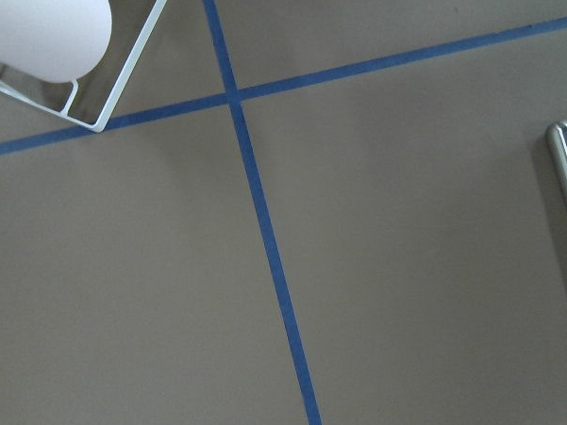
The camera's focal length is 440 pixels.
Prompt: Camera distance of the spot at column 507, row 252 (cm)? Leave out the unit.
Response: 36

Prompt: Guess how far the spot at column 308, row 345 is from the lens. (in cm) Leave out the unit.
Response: 35

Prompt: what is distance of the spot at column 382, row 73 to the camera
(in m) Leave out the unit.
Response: 0.37

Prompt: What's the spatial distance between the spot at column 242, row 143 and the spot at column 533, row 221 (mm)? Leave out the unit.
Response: 250

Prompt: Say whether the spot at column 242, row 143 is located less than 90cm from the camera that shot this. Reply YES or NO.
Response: YES

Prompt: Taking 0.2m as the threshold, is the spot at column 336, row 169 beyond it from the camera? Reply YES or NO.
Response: YES

